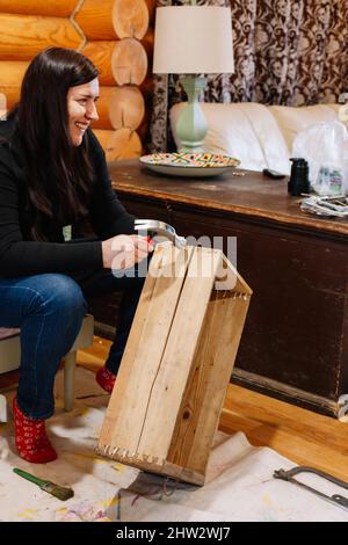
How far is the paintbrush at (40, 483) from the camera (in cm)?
179.6
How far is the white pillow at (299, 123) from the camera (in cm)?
389.3
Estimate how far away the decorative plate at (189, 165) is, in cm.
275.6
